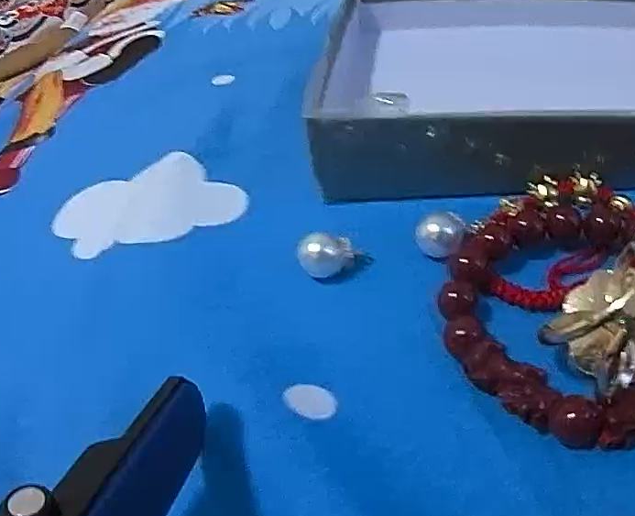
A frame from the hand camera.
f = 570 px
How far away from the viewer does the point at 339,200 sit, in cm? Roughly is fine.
I'd estimate 20 cm.
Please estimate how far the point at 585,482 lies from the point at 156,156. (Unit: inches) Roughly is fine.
Looks like 8 in.
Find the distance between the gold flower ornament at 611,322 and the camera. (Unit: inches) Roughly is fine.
About 5 in from the camera.
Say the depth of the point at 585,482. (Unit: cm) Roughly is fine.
That's 11 cm.
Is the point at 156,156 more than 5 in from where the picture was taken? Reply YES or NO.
YES.
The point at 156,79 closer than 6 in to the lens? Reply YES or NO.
NO.
